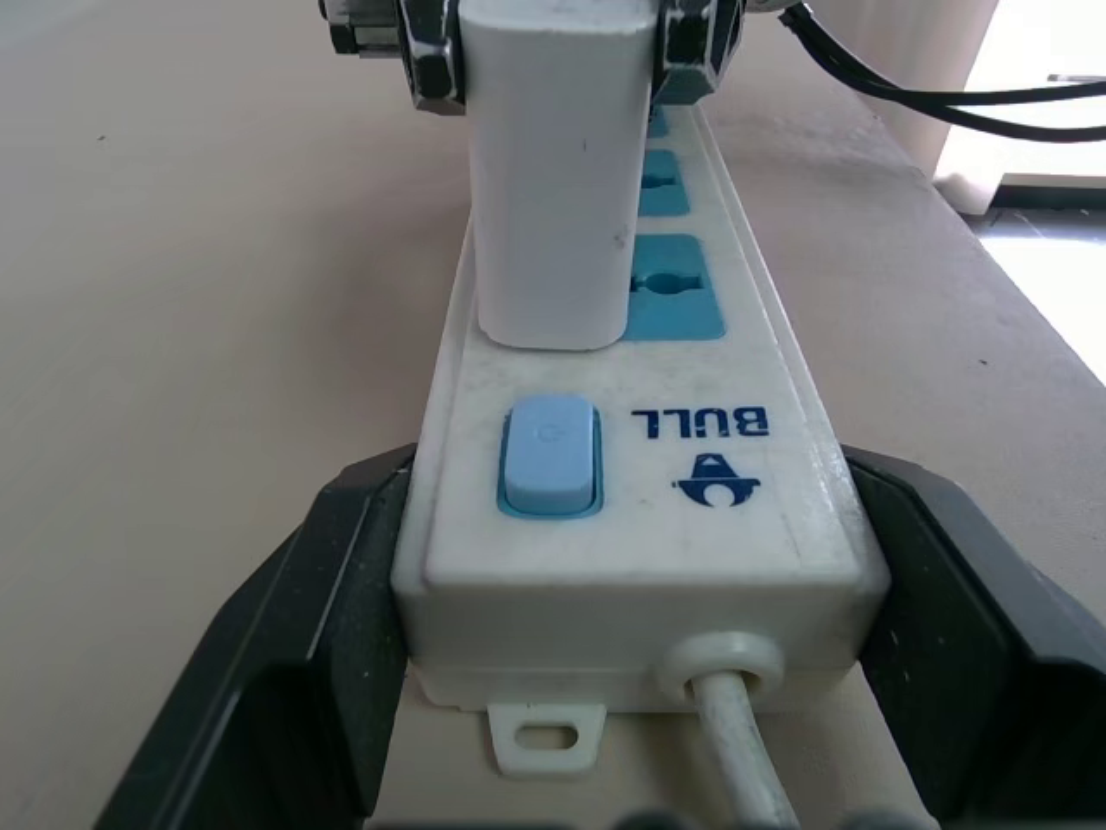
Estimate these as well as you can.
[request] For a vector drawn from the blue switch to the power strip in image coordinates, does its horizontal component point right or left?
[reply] Right.
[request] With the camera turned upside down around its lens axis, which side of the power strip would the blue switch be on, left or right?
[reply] Right.
